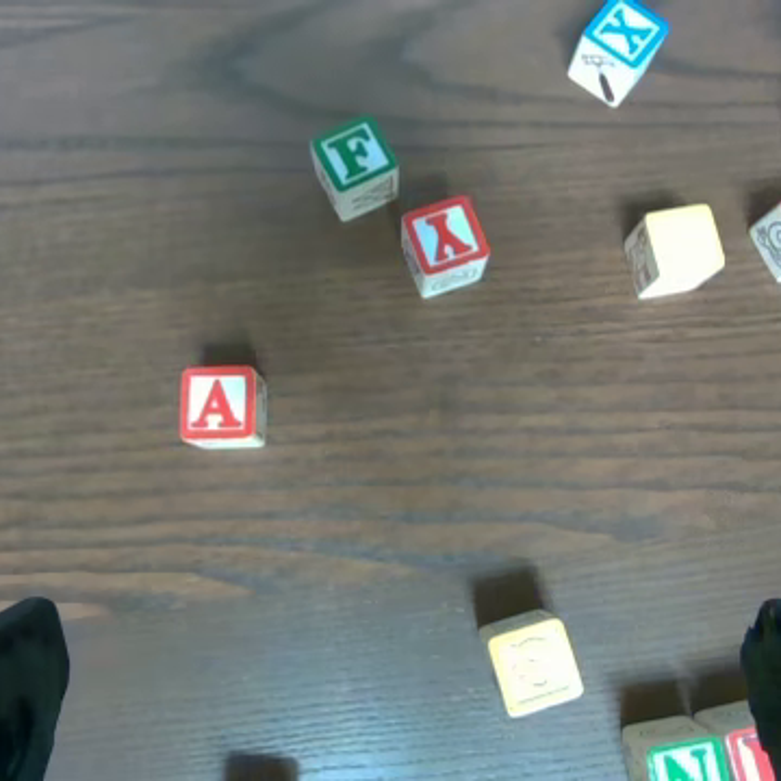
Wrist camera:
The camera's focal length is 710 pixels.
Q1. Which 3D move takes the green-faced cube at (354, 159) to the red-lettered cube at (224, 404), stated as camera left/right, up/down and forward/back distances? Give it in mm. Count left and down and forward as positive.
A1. [52, 107, -21]

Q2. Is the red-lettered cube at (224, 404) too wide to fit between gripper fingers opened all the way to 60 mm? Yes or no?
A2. No.

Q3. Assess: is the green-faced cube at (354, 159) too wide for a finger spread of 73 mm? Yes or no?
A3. No.

